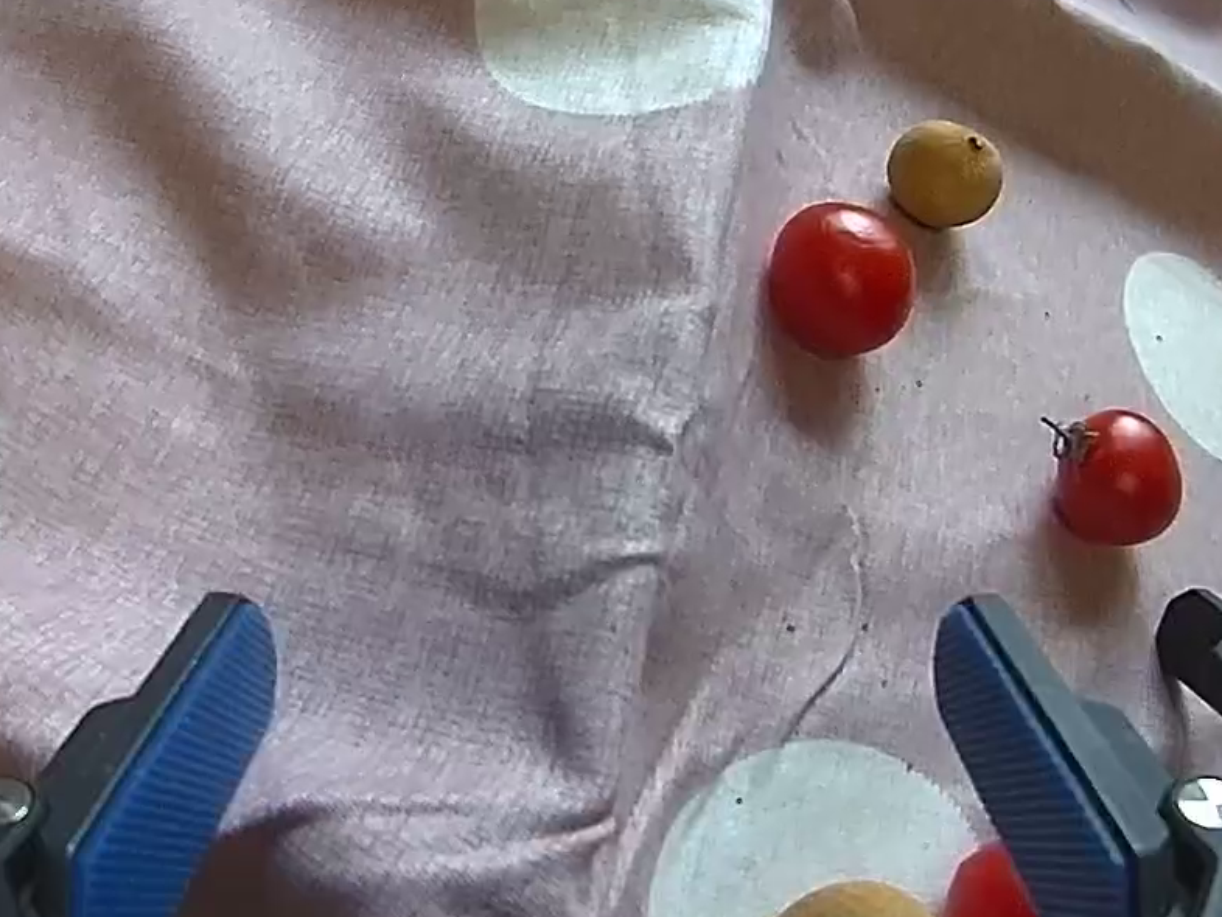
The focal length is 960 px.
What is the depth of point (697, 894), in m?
0.12
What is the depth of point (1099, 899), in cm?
6.7
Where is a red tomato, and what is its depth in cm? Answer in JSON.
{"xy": [841, 272], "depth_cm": 17.4}
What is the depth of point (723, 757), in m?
0.14
